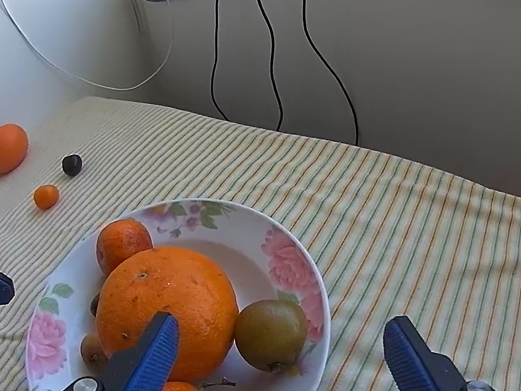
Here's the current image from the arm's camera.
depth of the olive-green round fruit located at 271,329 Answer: Approx. 13.9 cm.
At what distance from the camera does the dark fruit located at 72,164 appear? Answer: Approx. 31.5 cm.
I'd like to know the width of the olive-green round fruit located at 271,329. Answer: Approx. 3.1 cm.
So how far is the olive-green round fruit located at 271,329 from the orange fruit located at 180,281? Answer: Approx. 4.4 cm.
